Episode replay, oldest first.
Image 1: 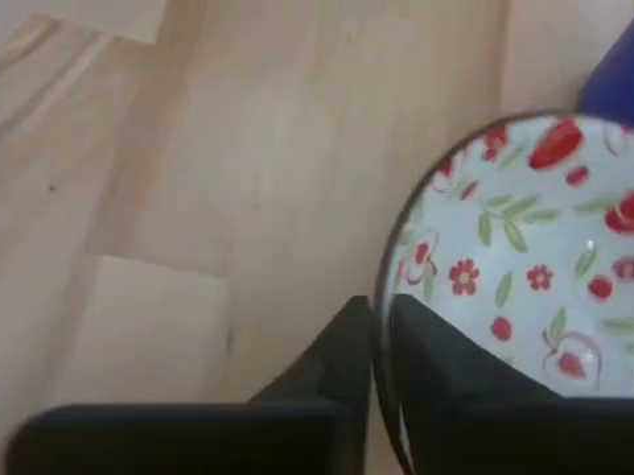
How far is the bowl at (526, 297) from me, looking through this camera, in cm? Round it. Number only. 14
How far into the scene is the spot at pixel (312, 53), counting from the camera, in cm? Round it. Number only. 17
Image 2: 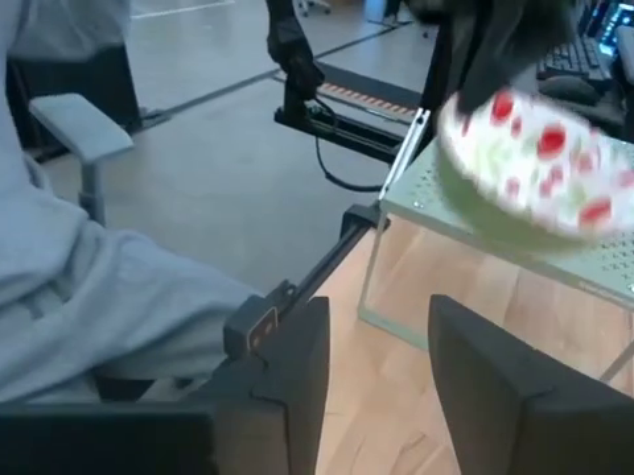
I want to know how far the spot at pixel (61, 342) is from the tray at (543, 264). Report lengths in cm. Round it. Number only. 60
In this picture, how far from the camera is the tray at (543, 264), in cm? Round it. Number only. 32
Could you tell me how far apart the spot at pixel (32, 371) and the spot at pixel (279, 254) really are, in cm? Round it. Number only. 127
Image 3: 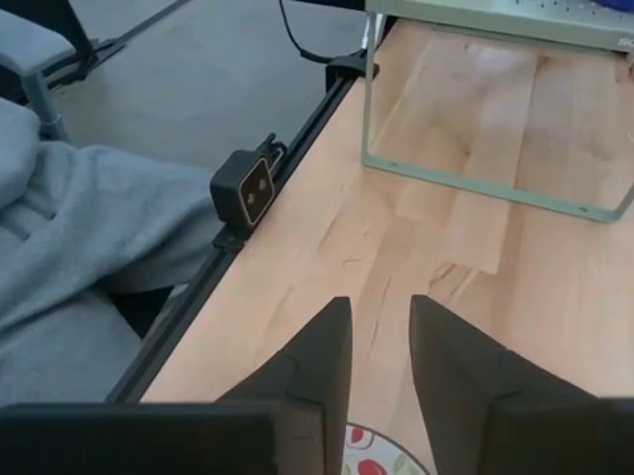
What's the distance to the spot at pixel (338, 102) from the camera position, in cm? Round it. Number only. 49
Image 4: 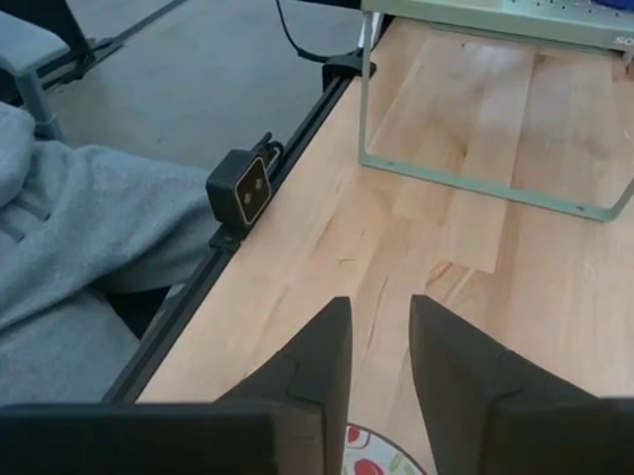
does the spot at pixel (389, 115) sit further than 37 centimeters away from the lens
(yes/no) Yes.
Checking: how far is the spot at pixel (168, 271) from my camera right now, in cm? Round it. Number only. 67
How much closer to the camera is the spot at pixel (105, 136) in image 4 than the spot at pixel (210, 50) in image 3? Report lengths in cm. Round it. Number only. 48
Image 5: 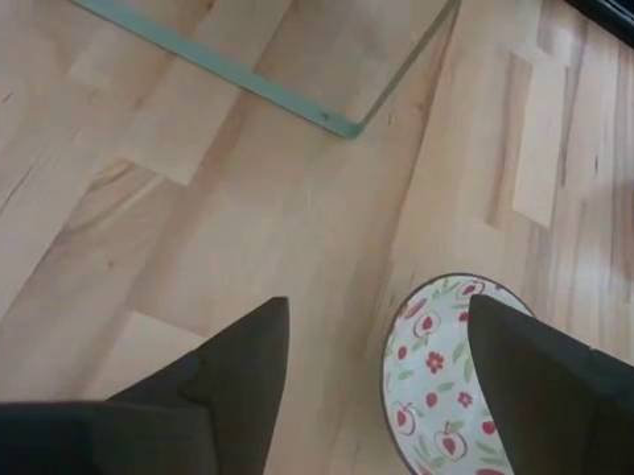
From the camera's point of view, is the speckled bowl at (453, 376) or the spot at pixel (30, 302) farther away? speckled bowl at (453, 376)
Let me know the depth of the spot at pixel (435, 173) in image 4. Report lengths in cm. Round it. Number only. 40
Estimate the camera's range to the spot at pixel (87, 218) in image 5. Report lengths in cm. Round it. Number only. 25
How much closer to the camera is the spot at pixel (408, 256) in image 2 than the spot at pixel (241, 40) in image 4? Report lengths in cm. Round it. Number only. 190
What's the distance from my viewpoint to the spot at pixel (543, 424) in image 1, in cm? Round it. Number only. 4
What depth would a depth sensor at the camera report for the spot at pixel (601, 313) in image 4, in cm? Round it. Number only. 30
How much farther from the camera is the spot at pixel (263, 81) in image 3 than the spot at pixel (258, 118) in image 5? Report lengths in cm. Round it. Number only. 186
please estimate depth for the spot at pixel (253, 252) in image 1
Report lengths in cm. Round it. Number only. 15
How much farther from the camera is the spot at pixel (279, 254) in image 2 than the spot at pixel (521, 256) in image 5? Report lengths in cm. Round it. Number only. 147
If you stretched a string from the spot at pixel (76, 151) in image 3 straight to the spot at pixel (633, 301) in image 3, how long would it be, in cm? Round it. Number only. 74
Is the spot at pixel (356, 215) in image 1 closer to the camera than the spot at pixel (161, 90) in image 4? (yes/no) Yes.
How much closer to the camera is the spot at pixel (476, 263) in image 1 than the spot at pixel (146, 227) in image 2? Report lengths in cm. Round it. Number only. 175
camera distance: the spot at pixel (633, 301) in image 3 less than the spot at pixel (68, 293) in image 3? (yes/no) Yes.
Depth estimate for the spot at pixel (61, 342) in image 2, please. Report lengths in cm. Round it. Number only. 60
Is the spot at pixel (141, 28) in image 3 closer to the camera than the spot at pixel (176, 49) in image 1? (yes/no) No.
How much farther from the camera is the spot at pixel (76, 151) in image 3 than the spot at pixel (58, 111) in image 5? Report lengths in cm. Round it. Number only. 43
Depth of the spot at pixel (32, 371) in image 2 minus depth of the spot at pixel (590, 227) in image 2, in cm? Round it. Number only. 37
